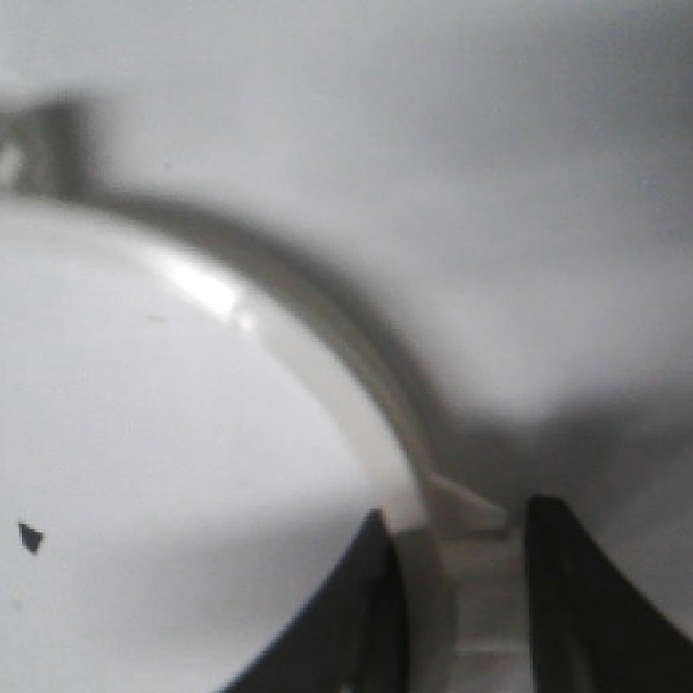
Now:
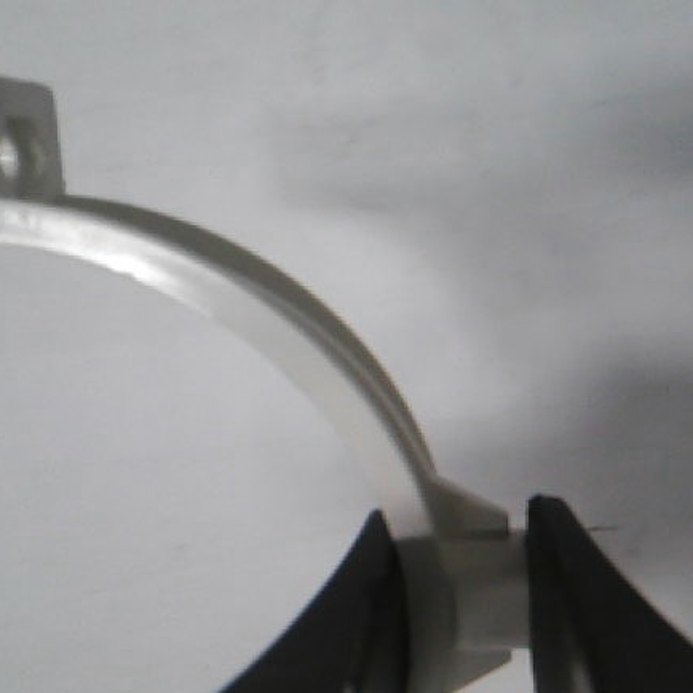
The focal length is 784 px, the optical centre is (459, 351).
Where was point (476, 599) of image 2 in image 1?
moved
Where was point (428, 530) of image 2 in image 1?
moved
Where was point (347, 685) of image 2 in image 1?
on the gripper
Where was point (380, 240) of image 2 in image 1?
out of view
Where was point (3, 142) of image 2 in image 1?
moved
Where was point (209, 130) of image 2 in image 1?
out of view
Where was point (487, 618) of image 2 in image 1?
moved
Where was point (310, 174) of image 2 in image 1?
out of view
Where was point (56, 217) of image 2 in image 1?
moved
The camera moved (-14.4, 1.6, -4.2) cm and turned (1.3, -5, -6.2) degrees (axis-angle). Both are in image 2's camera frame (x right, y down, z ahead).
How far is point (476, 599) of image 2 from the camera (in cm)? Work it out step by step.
In image 1: it moved, so can't triangulate
Depth ≈ 10.4 cm
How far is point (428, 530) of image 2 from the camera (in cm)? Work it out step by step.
In image 1: it moved, so can't triangulate
Depth ≈ 10.1 cm
